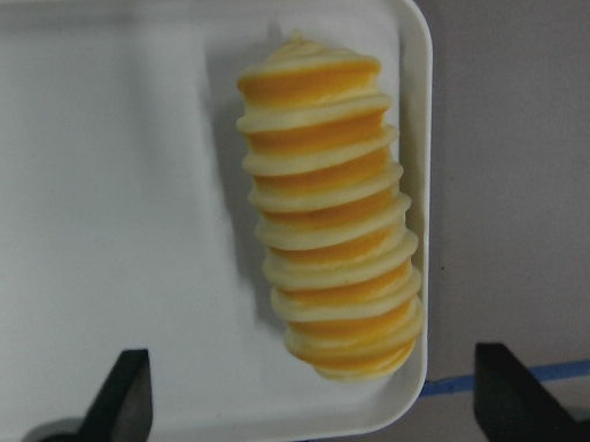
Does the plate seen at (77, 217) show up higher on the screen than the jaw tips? Yes.
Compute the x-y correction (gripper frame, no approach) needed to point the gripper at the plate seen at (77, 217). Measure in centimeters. Move the gripper 10.0 centimeters to the left and 2.5 centimeters up.
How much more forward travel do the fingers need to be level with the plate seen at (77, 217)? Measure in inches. The plate seen at (77, 217): 3.4 inches.
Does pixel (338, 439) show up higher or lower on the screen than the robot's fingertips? Pixel (338, 439) is lower in the 2D image.
